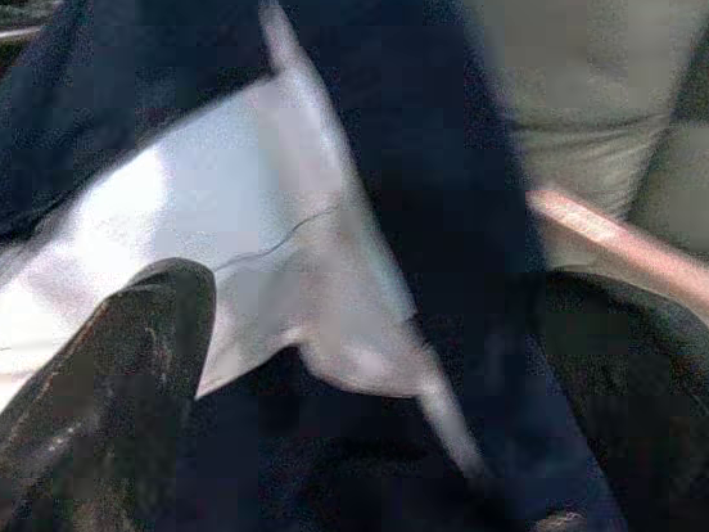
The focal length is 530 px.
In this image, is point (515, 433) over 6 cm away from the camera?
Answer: Yes.
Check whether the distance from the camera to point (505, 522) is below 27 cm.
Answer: Yes.
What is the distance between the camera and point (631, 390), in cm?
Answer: About 7.5 cm from the camera.
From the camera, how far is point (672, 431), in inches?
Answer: Point (672, 431) sits about 2.6 in away.
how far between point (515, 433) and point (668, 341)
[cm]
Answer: approx 4.9 cm
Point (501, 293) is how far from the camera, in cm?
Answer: It's about 10.2 cm away.
